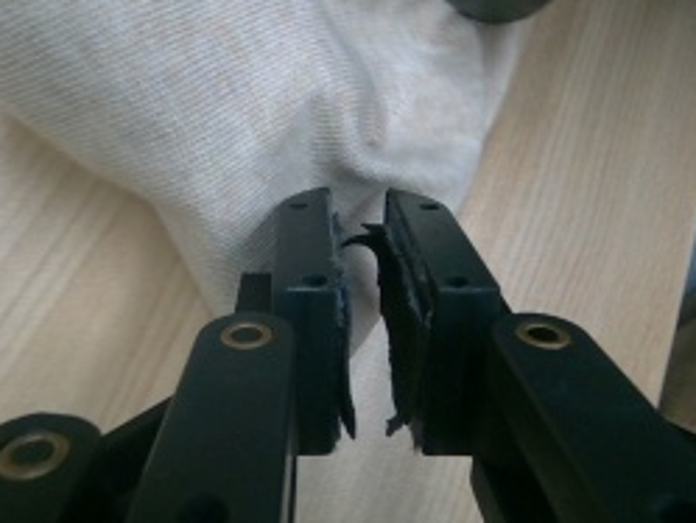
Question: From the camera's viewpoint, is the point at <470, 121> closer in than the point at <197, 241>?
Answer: No

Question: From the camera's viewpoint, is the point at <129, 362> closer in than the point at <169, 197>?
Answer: No

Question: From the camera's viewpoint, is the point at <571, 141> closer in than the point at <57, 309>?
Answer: No

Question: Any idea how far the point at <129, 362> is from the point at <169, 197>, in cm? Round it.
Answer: 4

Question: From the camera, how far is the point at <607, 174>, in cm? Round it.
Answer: 15

